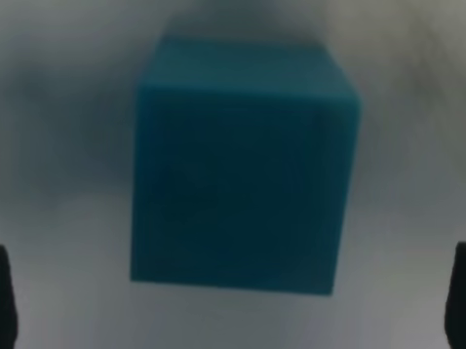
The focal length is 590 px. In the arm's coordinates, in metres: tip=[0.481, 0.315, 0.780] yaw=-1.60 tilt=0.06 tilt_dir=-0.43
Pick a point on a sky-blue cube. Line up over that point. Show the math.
Sky-blue cube: pixel (242, 163)
Spot straight below the gripper: (239, 262)
Gap right in the picture ≈ 0.000 m
Gap up in the picture ≈ 0.025 m
Picture right, in the arm's axes = (cos(yaw), sin(yaw)) = (cos(-1.60), sin(-1.60)) = (-0.029, -1.000)
Picture up, in the arm's axes = (-sin(yaw), cos(yaw)) = (1.000, -0.029)
Move = gap right × picture right + gap up × picture up = 0.000 × (-0.029, -1.000) + 0.025 × (1.000, -0.029) = (0.025, -0.001) m
New position = tip + move = (0.481, 0.315) + (0.025, -0.001) = (0.506, 0.314) m
Distance to move = √(0.025² + (-0.001)²) = 0.025 m
Lined up to begin with (within 0.02 m)? 0.025 ≥ 0.02, so no
